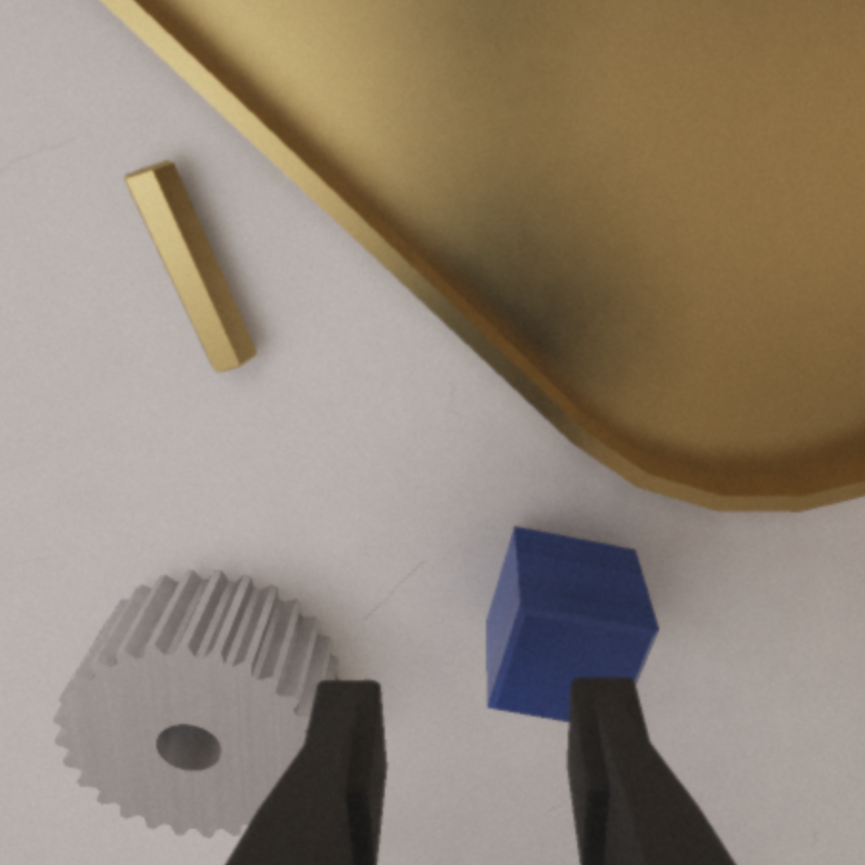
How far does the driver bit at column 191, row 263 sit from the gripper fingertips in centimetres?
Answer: ~7.7 centimetres
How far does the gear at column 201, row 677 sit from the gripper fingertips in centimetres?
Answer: ~5.7 centimetres
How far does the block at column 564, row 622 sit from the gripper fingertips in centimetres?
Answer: ~2.6 centimetres
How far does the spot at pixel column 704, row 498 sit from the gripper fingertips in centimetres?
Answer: ~5.3 centimetres
